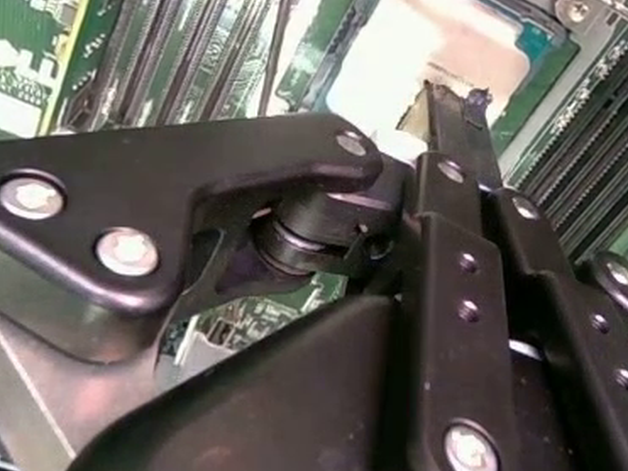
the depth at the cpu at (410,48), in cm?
16.3 centimetres or so.

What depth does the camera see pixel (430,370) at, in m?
0.070 metres, roughly.

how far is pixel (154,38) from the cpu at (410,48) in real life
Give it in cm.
Roughly 6.6 centimetres.

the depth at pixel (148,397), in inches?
Depth: 2.8 inches.

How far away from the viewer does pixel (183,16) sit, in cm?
About 17.0 centimetres from the camera.

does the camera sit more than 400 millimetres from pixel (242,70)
No

